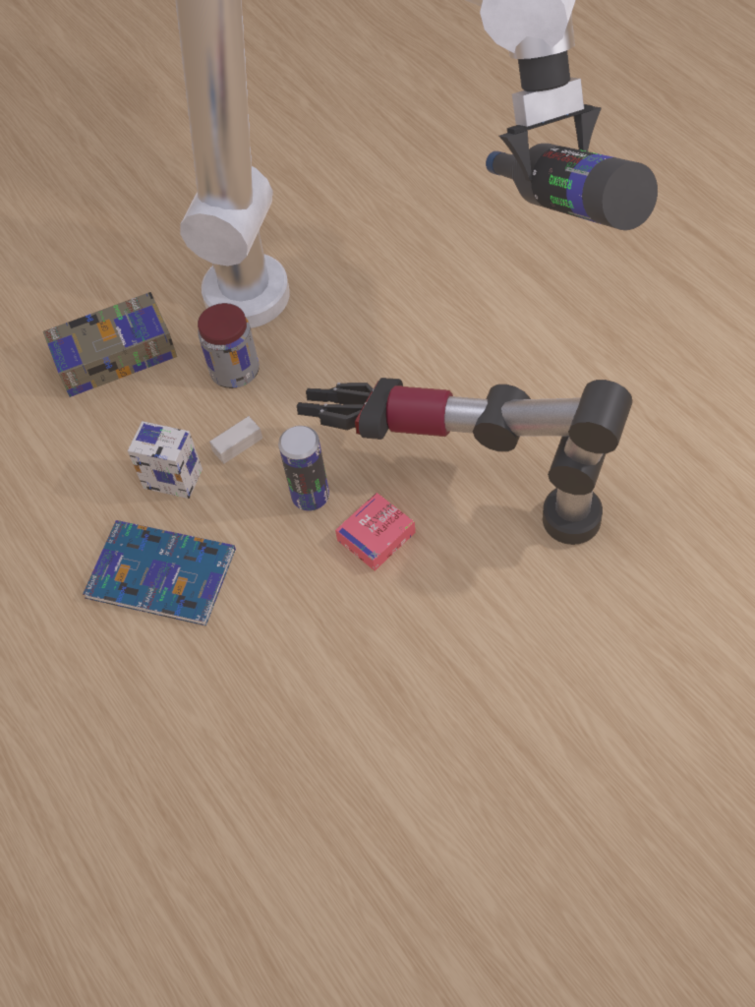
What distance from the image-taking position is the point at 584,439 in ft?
4.714

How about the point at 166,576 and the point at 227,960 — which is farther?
the point at 166,576

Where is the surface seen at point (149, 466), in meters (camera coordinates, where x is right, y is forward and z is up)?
(-0.308, 1.674, 0.050)

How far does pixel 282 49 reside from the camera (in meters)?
2.222

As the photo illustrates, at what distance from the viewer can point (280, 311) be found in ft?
6.171

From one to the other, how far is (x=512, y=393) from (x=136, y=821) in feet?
2.287

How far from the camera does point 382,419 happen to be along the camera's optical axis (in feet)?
5.201

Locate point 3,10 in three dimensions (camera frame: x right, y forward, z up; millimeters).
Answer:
(-708, 2344, 933)

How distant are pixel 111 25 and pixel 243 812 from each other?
5.040 feet

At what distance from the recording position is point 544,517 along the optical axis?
5.357ft

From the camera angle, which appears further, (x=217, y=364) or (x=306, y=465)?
(x=217, y=364)

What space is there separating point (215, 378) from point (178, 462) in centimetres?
20.0

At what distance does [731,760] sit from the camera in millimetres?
1464

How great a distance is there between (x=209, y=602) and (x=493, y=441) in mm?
424

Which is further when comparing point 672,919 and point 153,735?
point 153,735

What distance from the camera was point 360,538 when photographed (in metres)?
1.631

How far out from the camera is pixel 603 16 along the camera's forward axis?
7.237ft
